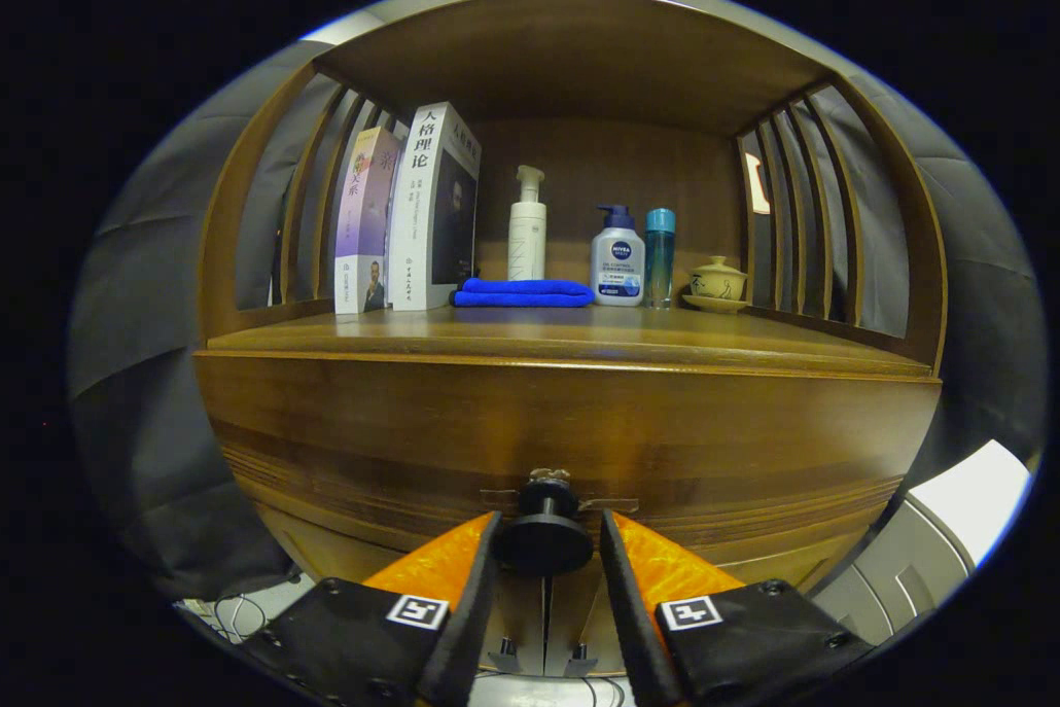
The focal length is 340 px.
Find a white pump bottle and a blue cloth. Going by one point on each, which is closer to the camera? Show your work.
White pump bottle: pixel (527, 233), depth ~ 34.4 cm
Blue cloth: pixel (482, 291), depth ~ 30.9 cm
Comparison: 30.9 < 34.4
Answer: blue cloth
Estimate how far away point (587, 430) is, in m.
0.14
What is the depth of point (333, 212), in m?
0.26
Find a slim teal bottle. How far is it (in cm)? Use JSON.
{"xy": [660, 222], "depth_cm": 33.8}
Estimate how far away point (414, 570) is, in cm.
9.0
